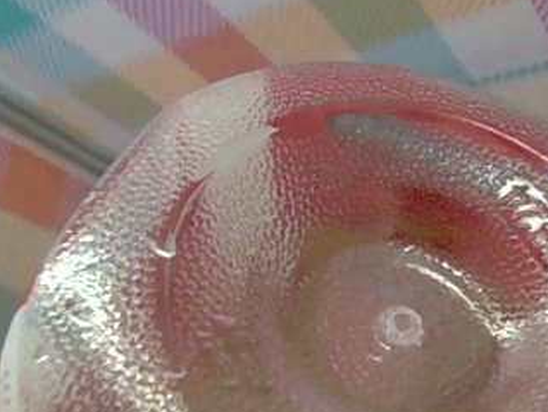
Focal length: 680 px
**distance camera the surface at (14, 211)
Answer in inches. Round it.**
Approximately 34 inches.

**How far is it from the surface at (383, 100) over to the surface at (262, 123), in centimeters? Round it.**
Approximately 2 centimeters.

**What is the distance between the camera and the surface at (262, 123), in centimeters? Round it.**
Approximately 8 centimeters.

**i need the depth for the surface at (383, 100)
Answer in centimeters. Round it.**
Approximately 9 centimeters.

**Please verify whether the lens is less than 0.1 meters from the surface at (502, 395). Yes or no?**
Yes.

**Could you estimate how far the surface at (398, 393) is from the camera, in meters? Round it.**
Approximately 0.07 meters.

